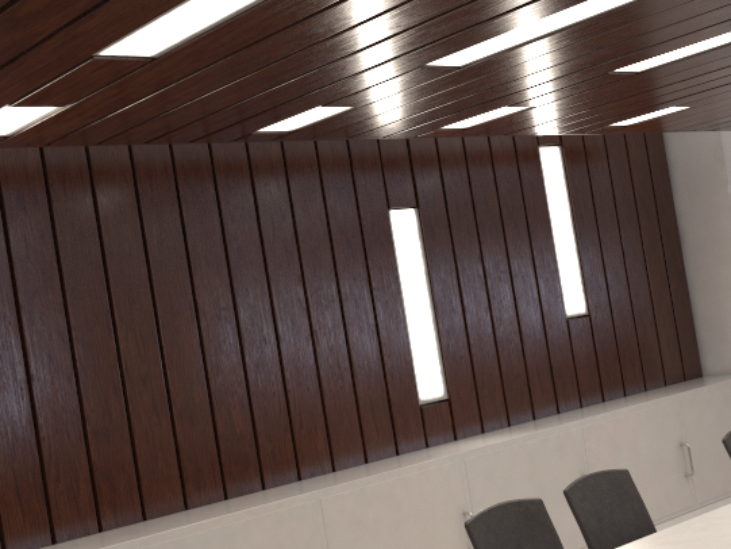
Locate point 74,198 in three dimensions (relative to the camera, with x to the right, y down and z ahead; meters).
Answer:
(-1.27, -0.33, 5.21)

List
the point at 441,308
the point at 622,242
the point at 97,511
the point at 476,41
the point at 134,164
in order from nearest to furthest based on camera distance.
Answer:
the point at 476,41
the point at 97,511
the point at 134,164
the point at 441,308
the point at 622,242

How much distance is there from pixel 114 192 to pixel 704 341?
14.7 feet

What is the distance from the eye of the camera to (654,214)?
802cm

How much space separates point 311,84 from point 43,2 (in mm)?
1544

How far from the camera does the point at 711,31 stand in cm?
452

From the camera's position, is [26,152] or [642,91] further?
[642,91]

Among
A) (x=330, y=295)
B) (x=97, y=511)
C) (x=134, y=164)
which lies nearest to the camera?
(x=97, y=511)

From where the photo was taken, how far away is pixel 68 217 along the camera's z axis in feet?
17.0

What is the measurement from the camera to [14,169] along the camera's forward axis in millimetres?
5037

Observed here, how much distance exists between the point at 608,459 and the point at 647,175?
2202 millimetres

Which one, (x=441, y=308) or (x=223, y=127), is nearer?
(x=223, y=127)

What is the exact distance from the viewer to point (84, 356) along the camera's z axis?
16.8 ft

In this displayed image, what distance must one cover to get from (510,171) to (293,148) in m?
1.62

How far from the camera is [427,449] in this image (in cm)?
631

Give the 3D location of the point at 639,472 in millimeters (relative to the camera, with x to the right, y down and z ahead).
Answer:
(1568, 1133, 6878)

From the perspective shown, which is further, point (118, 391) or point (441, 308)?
point (441, 308)

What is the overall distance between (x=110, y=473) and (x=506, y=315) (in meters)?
2.70

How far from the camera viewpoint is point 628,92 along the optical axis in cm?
562

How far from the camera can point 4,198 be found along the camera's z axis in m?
4.99

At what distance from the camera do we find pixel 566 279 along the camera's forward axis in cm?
736

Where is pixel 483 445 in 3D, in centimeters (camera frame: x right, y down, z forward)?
(60, 87, 610)

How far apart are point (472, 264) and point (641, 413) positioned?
1.32m
